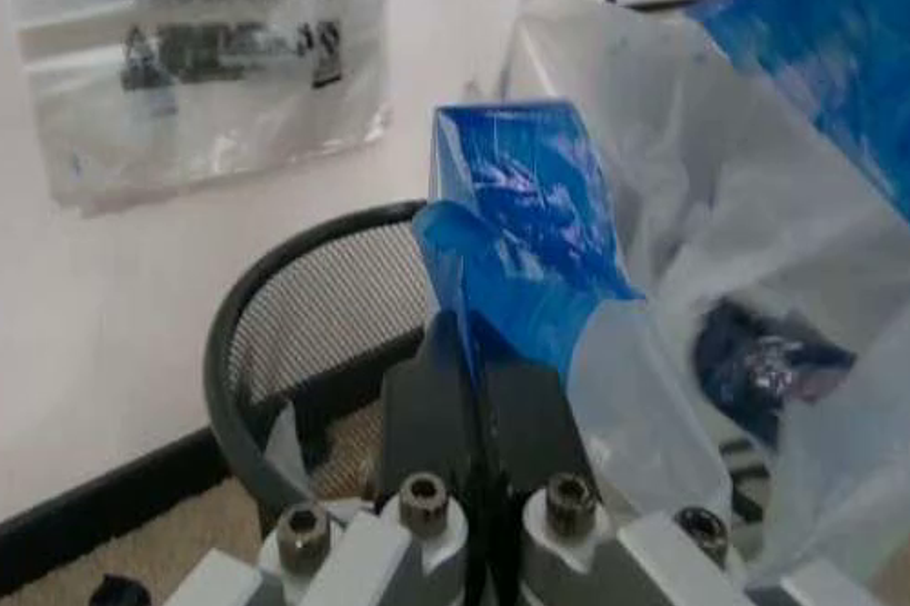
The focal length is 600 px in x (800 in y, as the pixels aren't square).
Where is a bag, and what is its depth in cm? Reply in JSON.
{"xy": [203, 41], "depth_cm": 46.8}
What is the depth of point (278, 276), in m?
0.27
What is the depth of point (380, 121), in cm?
59.4
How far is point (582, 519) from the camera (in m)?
0.08
